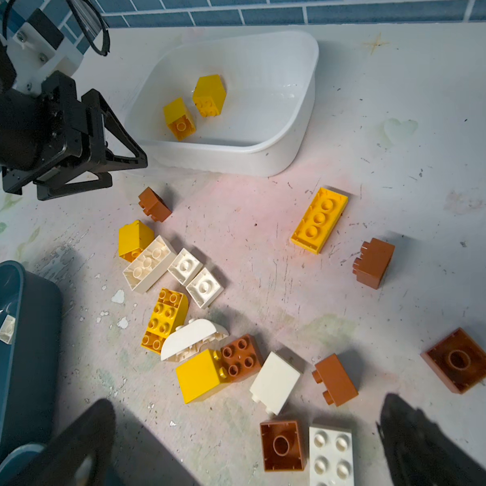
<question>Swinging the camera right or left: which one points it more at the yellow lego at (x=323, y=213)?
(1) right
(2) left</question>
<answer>(1)</answer>
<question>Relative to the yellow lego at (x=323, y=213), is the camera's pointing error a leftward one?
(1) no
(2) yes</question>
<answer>(2)</answer>
